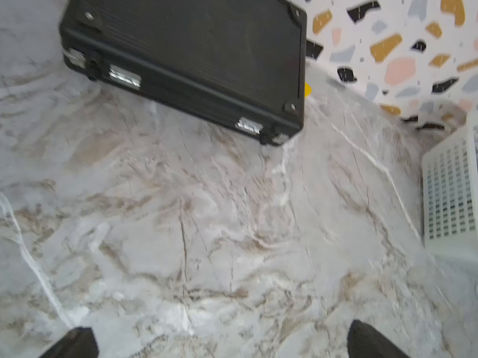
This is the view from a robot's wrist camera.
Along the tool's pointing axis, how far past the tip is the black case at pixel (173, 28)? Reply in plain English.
The axial distance from the jaws to the black case at pixel (173, 28) is 28.6 centimetres.
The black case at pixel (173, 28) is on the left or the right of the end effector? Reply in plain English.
To line up with the black case at pixel (173, 28), the gripper must shift left.
